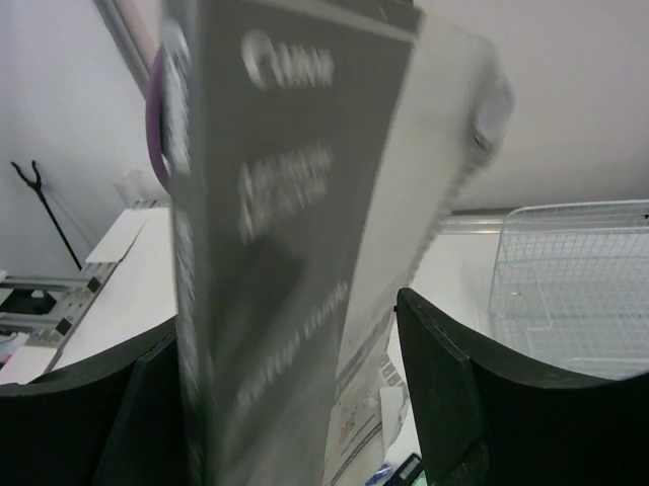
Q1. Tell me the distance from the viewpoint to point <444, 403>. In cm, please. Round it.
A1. 9 cm

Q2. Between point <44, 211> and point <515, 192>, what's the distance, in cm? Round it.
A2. 139 cm

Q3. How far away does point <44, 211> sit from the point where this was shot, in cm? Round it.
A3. 128 cm

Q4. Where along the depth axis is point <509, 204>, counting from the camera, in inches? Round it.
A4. 37 in

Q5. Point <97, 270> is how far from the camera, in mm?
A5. 978 mm

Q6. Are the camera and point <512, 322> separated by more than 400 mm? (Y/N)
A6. Y

